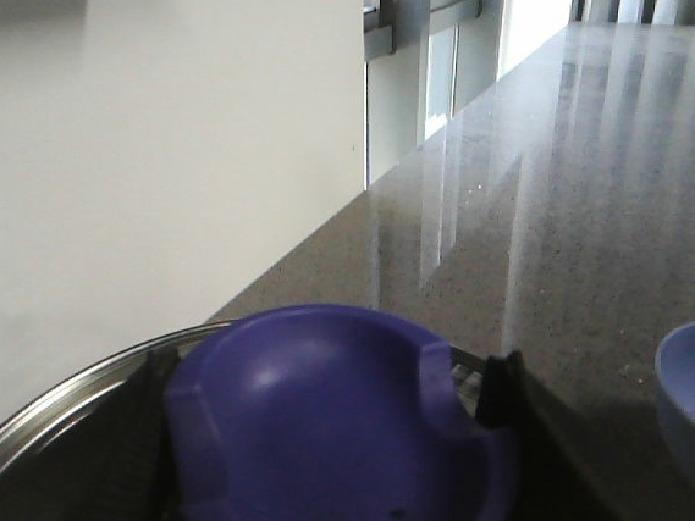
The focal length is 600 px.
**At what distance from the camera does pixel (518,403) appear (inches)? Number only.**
3.7

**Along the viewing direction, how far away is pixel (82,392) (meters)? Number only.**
0.245

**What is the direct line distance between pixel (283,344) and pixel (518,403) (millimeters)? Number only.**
42

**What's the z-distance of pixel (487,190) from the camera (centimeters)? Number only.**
75.6

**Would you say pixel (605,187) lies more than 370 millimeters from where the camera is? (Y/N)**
Y

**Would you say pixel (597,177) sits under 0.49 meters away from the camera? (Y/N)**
N

